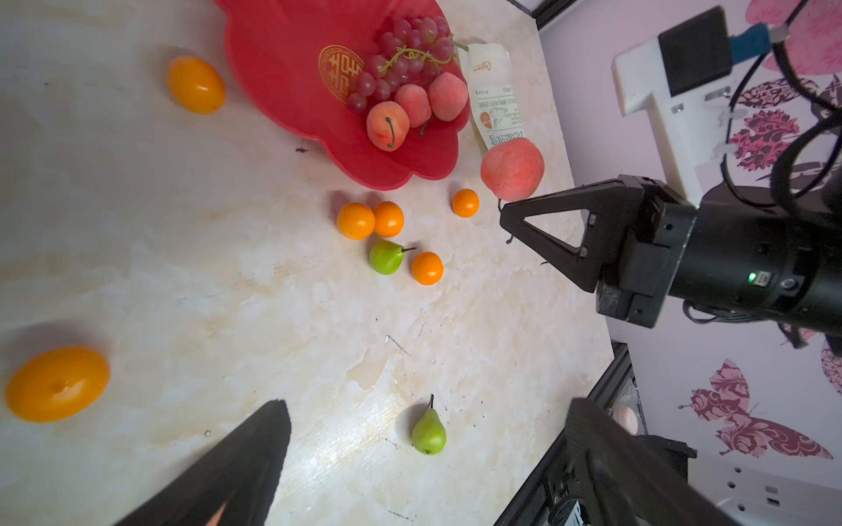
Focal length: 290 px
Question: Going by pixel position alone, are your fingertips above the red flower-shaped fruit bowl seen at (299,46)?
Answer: no

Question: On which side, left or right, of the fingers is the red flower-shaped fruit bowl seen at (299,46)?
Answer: left

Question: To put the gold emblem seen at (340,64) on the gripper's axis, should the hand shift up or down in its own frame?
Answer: up

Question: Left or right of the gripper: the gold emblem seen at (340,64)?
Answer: left

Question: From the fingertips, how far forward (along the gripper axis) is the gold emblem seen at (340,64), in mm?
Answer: about 282mm

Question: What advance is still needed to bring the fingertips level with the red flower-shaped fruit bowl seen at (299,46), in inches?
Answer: about 10.2in

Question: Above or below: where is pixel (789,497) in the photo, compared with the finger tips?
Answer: below

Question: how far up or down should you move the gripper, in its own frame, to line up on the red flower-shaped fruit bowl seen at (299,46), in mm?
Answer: 123mm up

